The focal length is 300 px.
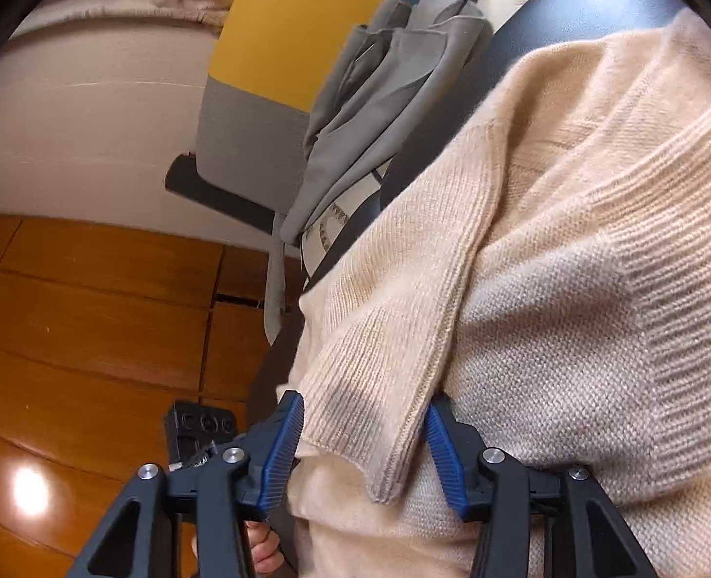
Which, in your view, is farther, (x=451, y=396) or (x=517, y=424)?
(x=451, y=396)

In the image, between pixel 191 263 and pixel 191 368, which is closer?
pixel 191 368

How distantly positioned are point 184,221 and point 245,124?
77.2cm

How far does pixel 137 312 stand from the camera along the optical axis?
3.416ft

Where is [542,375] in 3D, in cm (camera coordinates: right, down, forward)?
(6.3, 2.8, 8.3)

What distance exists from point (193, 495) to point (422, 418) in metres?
0.090

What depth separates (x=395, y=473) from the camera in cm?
10.4

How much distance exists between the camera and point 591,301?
0.070 m

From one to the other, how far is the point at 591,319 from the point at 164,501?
136 millimetres

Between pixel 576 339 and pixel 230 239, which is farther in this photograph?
pixel 230 239

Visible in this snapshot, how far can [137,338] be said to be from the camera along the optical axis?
98.8 cm

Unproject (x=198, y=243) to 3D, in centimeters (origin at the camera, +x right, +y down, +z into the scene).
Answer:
(-80.0, -24.6, 136.7)

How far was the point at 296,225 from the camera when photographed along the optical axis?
2.528ft

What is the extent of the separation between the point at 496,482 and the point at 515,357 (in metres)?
0.050

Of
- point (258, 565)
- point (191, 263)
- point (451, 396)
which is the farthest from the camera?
point (191, 263)

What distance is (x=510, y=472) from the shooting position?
0.061 metres

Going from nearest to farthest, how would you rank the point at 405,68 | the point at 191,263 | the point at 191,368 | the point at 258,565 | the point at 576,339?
1. the point at 576,339
2. the point at 258,565
3. the point at 405,68
4. the point at 191,368
5. the point at 191,263

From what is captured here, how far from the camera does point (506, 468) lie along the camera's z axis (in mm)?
63

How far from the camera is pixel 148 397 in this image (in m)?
0.898

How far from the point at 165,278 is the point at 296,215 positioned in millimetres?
846

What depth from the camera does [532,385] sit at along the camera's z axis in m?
0.086

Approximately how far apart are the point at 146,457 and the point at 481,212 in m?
1.257

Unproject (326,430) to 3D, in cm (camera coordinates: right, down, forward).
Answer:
(-1.4, 6.6, 12.9)
